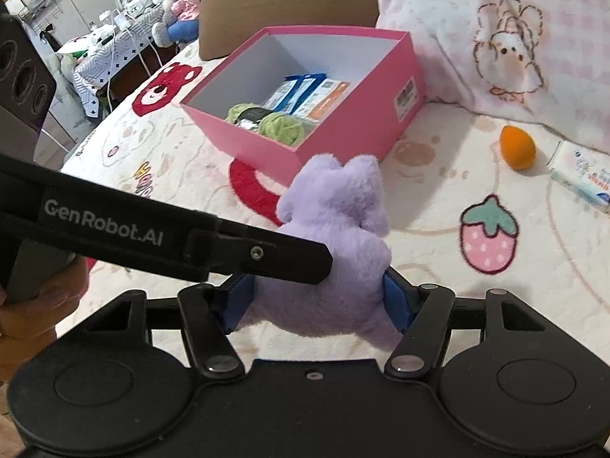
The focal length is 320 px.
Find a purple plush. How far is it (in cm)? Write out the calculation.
Location: (333, 205)
Endpoints: (320, 336), (350, 160)
Size in pixels = √((350 - 320)² + (336 - 160)²) = 179 px
Actual size ≈ 8.2 cm
Depth = focal length · actual size / size in pixels = 320 · 8.2 / 179 = 14.7 cm
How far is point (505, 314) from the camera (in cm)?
7.6
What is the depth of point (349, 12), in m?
0.477
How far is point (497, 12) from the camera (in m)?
0.263
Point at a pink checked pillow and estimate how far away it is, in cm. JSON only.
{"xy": [527, 13], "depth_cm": 24.5}
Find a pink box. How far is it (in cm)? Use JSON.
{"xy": [365, 51], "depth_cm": 38.4}
